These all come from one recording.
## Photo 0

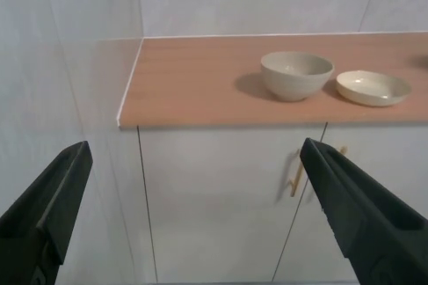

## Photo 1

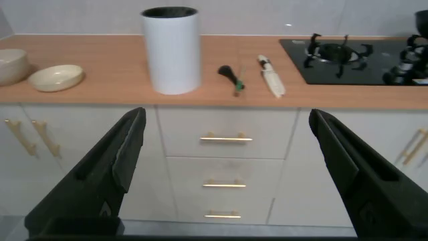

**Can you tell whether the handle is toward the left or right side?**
Left

